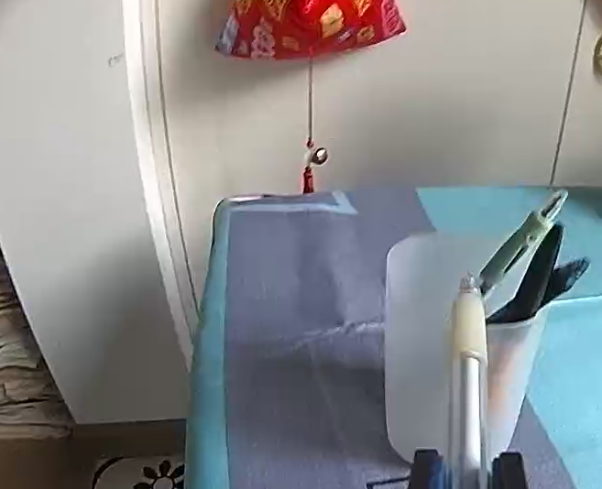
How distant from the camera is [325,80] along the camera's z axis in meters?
0.664

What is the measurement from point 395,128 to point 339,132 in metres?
0.070

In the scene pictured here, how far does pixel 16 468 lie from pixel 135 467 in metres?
0.256

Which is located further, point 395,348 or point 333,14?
point 333,14

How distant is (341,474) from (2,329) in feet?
2.662

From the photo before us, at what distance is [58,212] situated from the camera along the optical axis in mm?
678

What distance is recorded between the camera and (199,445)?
27.6 cm

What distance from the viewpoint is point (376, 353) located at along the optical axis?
32.7cm

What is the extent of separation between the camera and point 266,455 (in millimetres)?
268

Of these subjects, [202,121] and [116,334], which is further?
[116,334]

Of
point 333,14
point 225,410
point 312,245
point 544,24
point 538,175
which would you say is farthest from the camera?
point 538,175

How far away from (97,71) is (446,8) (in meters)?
0.405

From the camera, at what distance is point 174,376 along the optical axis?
826mm

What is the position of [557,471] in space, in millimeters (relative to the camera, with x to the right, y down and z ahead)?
(123, 112, 240)

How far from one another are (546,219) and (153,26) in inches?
21.71

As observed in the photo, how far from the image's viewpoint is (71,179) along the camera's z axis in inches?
25.81

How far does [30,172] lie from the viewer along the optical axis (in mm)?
647

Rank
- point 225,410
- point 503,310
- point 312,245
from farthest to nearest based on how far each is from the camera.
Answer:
point 312,245 → point 225,410 → point 503,310

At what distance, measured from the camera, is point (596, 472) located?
23.6 centimetres

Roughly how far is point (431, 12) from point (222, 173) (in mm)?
324

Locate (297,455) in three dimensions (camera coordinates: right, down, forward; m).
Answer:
(-0.005, 0.103, 0.267)

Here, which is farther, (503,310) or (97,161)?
(97,161)

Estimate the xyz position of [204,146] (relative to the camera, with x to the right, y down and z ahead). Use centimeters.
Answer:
(-12.7, -12.5, 70.8)
